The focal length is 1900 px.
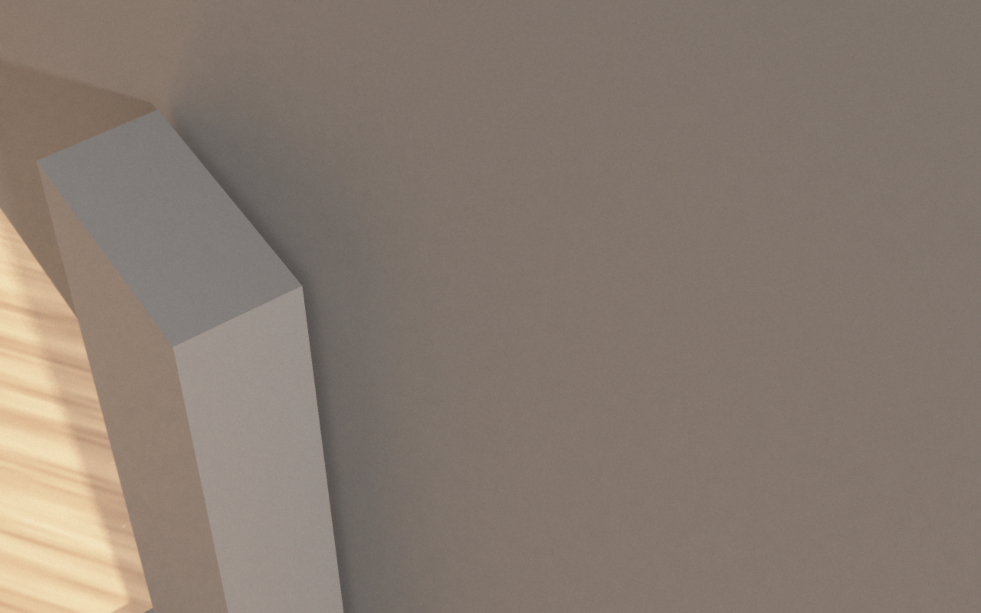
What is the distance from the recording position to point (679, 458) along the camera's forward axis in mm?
230

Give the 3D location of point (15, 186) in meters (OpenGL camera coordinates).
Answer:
(-0.131, 0.033, -0.525)

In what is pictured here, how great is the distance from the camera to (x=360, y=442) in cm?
34.4

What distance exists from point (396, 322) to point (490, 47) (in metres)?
0.081

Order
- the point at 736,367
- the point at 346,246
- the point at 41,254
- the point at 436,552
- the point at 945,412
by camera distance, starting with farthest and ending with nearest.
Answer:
the point at 41,254, the point at 436,552, the point at 346,246, the point at 736,367, the point at 945,412

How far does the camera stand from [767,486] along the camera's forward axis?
214 mm

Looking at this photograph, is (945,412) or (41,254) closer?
(945,412)

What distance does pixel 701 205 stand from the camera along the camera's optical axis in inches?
7.83

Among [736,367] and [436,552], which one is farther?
[436,552]

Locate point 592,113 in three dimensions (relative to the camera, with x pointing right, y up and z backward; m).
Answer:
(0.011, 0.021, -0.211)

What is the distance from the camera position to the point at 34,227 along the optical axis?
0.527 m

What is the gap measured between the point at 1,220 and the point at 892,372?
60.1 cm

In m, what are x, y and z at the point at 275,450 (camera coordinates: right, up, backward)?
(-0.040, -0.027, -0.354)

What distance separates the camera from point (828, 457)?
199 millimetres

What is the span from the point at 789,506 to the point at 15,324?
531 mm

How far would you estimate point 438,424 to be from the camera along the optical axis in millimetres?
302

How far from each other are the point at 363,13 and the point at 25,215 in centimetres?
29.8

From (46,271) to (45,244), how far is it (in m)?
0.019

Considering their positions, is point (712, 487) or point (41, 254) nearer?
point (712, 487)

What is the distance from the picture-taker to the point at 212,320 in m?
0.323

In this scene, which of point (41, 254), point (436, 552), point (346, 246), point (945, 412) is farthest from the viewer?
point (41, 254)

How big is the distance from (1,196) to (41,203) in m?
0.053

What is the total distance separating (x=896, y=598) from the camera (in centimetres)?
19.9
